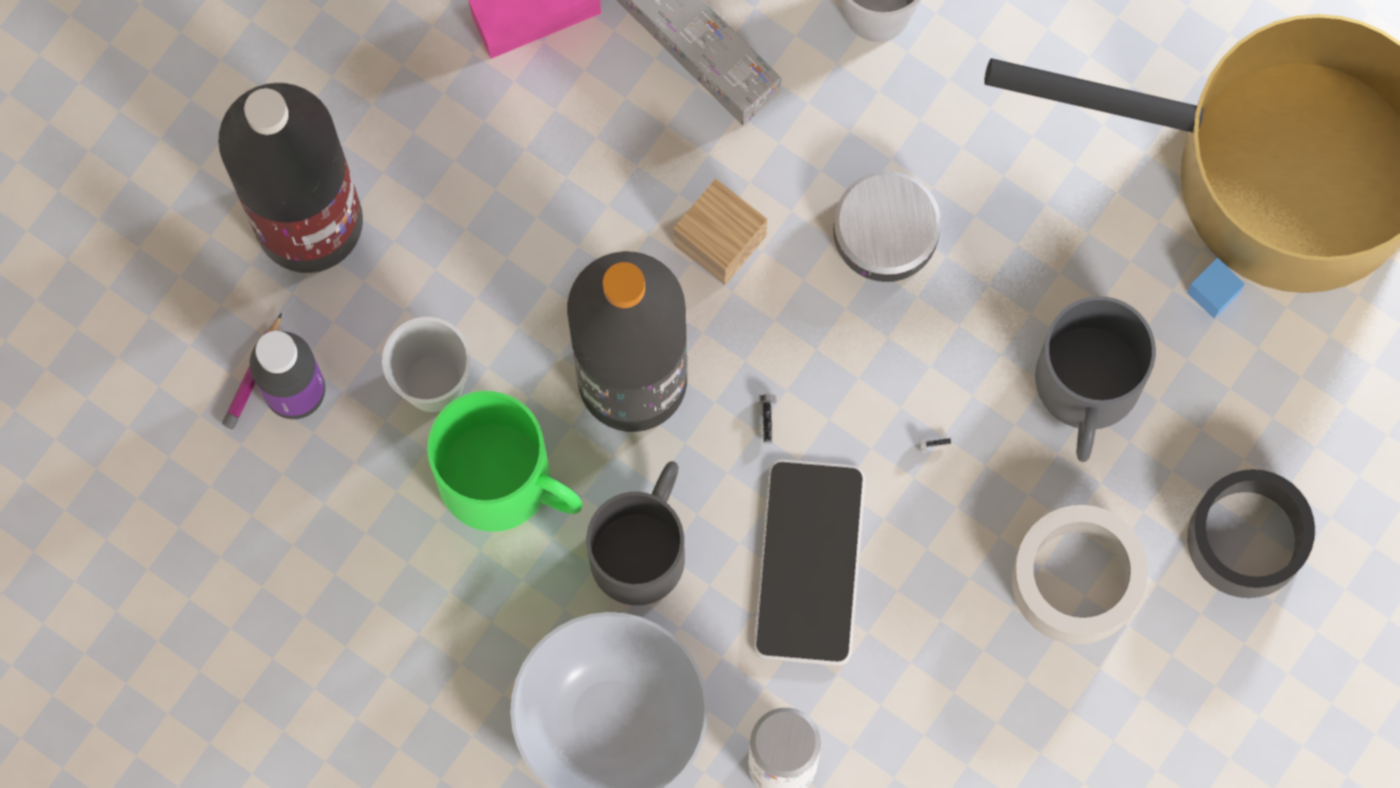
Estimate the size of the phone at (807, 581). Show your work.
Physical size ≈ 15.9 cm
Opposite edges: (801, 662), (818, 463)
Size in the image = √((818 - 801)² + (662 - 463)²) = 200 px
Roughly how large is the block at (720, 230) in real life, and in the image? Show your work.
Physical size ≈ 6.1 cm
Opposite edges: (696, 261), (744, 201)
Size in the image = √((744 - 696)² + (261 - 201)²) = 77 px
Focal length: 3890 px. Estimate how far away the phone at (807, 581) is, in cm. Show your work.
Distance = focal length · physical size / size in the image = 3890 · 15.9 / 200 = 309.3 cm
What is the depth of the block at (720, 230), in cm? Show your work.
Distance = focal length · physical size / size in the image = 3890 · 6.1 / 77 = 308.2 cm
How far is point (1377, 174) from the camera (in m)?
3.132
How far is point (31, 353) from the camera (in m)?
3.107
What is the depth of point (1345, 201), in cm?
312.7
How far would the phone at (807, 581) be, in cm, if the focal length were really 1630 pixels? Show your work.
Distance = focal length · physical size / size in the image = 1630 · 15.9 / 200 = 129.6 cm
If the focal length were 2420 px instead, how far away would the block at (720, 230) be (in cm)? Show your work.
Distance = focal length · physical size / size in the image = 2420 · 6.1 / 77 = 191.7 cm
